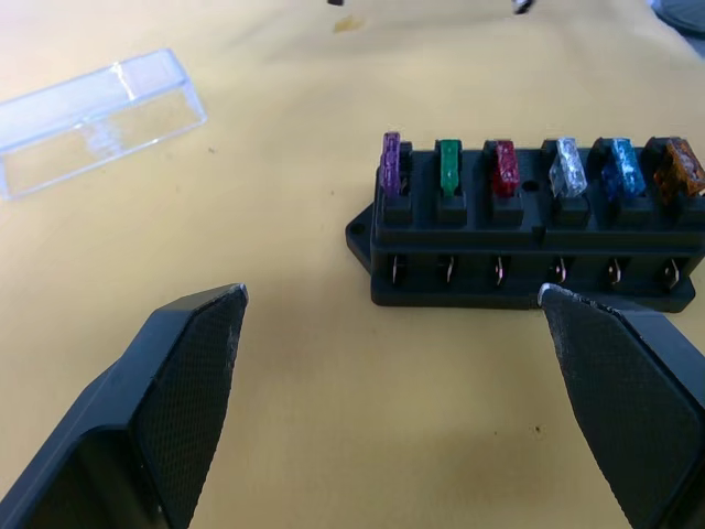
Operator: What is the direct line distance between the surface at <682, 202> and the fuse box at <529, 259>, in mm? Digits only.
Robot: 41
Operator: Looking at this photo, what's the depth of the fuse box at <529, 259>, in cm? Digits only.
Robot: 13
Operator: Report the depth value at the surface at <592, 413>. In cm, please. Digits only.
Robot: 8
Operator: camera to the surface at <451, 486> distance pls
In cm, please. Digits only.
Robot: 11
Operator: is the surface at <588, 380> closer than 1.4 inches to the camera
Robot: no
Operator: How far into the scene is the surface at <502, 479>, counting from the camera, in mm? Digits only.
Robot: 105
